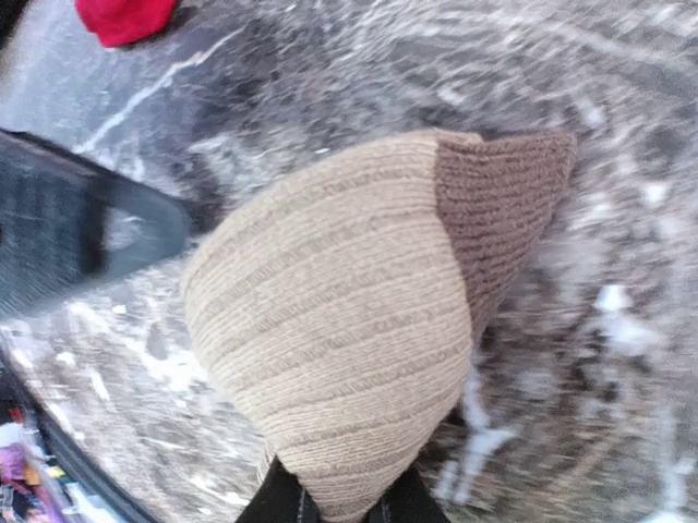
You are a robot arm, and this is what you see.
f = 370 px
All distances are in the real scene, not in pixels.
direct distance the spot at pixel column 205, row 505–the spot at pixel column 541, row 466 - 5.8 in.
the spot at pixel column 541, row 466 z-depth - 3.0 in.
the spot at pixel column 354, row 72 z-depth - 3.4 in.
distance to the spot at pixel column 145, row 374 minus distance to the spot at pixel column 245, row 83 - 1.8 in.
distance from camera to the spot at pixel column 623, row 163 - 2.4 in.
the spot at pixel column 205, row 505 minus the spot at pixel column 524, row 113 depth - 3.0 in.
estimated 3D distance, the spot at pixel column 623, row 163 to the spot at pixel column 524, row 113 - 1.0 in.
